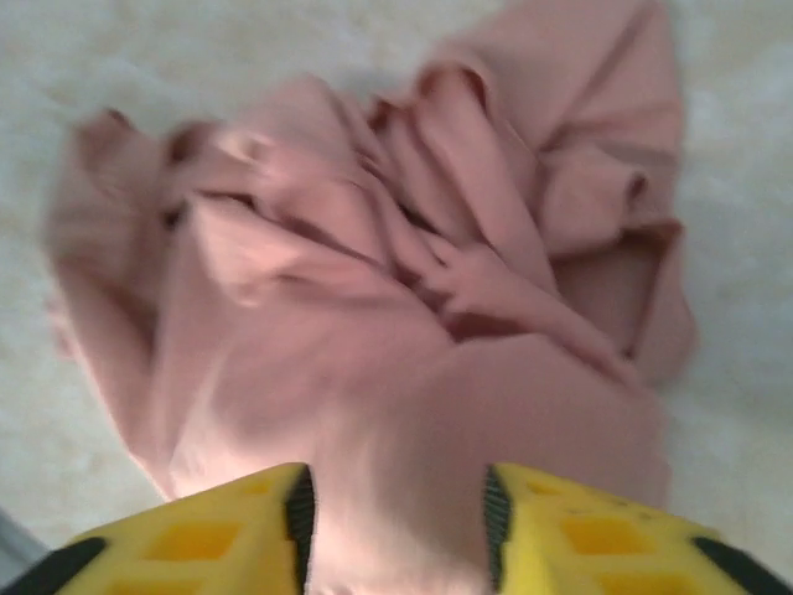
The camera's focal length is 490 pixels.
[request] The gripper tips — how far from the cloth near (409, 291)? Report lengths in inches. Just the number.
[reply] 3.3
